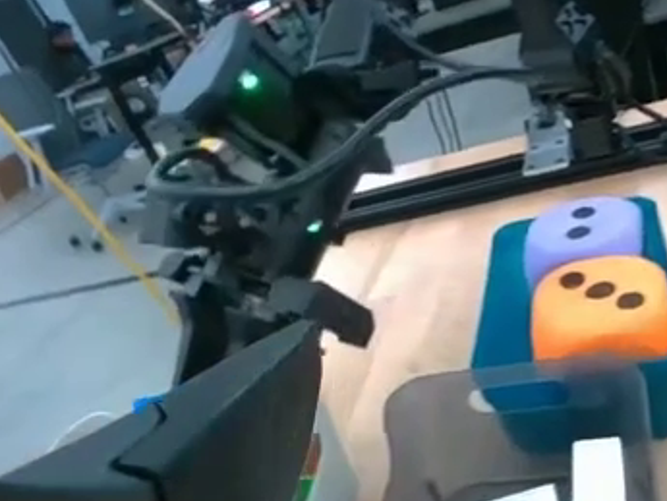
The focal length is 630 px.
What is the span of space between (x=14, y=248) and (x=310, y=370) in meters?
5.394

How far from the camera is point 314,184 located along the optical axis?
386 millimetres

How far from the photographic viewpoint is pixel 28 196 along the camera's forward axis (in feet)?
19.301

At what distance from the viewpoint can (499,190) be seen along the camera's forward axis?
673 mm

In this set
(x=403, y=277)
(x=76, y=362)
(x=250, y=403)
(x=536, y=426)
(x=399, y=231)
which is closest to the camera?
(x=250, y=403)

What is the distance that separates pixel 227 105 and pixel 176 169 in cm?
4.5

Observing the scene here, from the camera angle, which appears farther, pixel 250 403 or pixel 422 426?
pixel 422 426

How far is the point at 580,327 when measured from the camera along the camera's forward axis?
0.325 m

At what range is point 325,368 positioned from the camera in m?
0.545

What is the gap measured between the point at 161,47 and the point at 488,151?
380.6 cm

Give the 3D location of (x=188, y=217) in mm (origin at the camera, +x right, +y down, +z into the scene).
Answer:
(-75, -18, 353)

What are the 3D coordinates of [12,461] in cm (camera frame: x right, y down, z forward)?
(-110.3, 73.6, 243.7)

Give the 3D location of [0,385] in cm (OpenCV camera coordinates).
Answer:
(-142.7, 58.8, 304.2)

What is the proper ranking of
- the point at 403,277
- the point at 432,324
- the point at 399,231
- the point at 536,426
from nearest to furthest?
the point at 536,426 → the point at 432,324 → the point at 403,277 → the point at 399,231

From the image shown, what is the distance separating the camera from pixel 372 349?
0.540 meters

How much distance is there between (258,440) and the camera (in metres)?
0.084

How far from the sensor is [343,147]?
1.278 ft

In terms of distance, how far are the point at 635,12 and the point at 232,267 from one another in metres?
0.800

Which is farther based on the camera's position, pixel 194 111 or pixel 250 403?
pixel 194 111

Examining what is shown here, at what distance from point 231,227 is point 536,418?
19.8 centimetres

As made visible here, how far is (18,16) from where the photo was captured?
4722mm

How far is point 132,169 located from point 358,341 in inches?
179.47

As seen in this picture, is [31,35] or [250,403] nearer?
[250,403]
